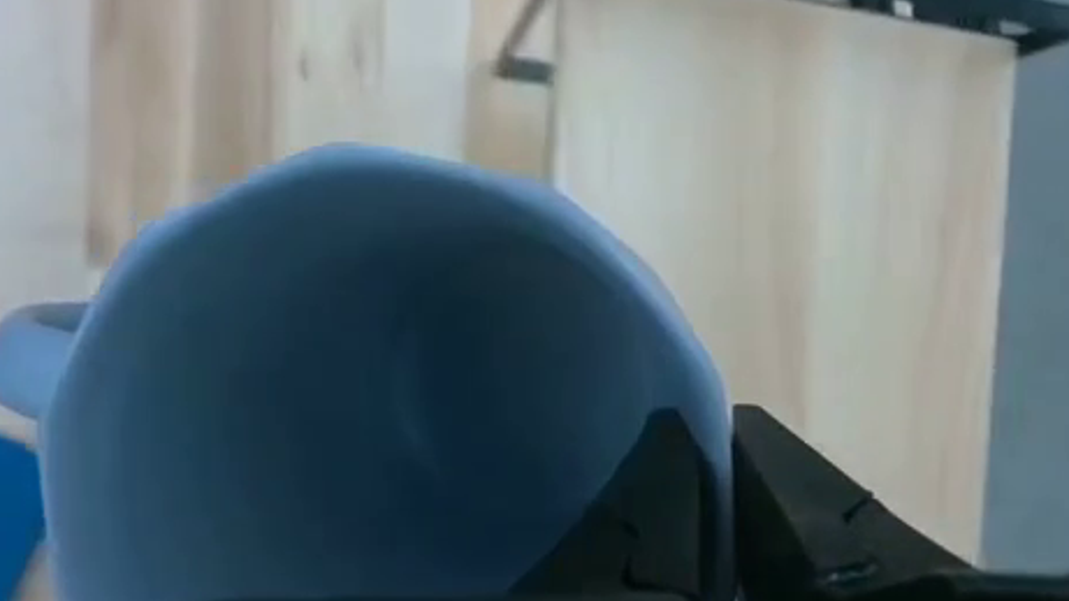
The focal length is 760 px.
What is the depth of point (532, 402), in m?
0.153
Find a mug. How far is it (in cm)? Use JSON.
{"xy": [365, 365], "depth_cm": 14.6}
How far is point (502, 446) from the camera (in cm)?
15.5
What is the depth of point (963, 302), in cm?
31.6
